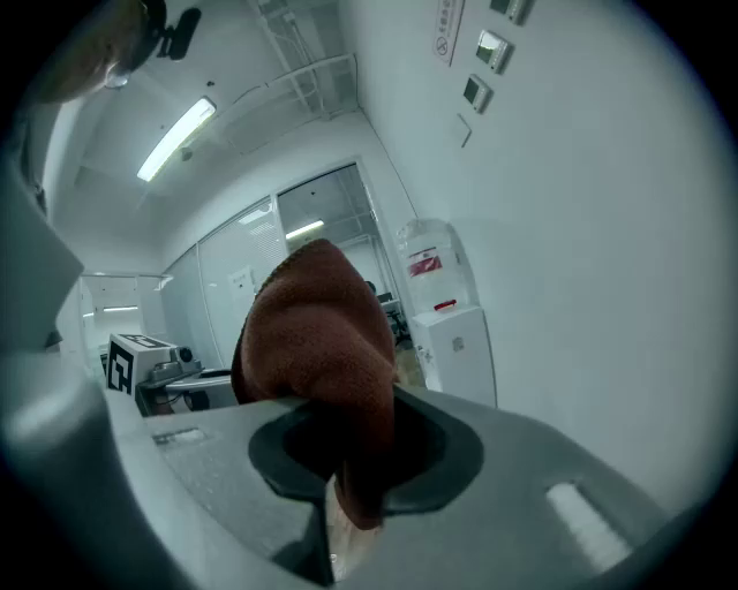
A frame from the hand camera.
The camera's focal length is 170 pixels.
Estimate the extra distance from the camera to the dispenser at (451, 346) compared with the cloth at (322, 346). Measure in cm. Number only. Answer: 63.2
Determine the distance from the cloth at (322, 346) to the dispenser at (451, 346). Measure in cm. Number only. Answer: 75.7
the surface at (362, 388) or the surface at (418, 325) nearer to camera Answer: surface at (362, 388)
